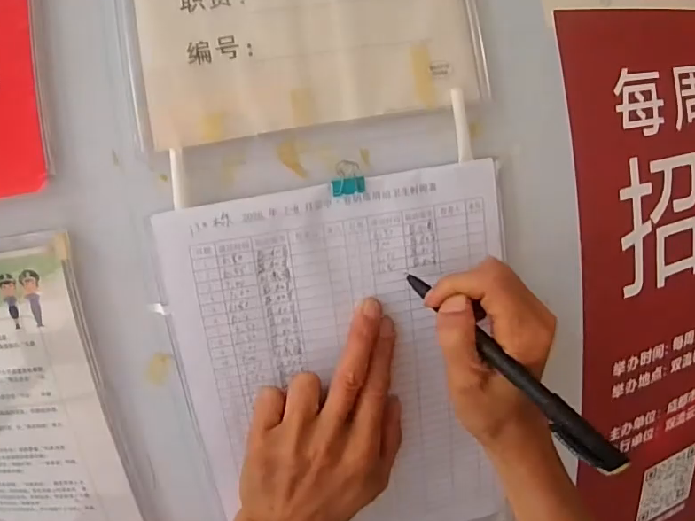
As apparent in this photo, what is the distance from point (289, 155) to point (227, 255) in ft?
0.226

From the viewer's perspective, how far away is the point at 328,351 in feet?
1.115

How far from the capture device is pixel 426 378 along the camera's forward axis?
1.173 feet

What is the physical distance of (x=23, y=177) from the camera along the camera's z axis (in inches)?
10.95

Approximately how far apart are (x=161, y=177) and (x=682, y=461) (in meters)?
0.531

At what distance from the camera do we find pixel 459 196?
33.4cm

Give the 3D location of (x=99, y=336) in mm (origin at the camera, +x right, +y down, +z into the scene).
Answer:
(-155, 52, 318)

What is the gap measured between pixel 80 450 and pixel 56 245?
0.144 meters

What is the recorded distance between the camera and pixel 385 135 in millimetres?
324

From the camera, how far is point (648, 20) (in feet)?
1.136

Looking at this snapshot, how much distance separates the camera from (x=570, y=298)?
376 millimetres

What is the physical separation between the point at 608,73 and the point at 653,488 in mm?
389

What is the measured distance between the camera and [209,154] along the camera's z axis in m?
0.305

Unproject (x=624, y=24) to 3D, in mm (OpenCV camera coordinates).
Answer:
(213, -169, 342)

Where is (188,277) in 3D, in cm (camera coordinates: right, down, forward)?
(-9.2, 1.1, 30.8)

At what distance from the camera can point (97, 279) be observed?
31.1cm
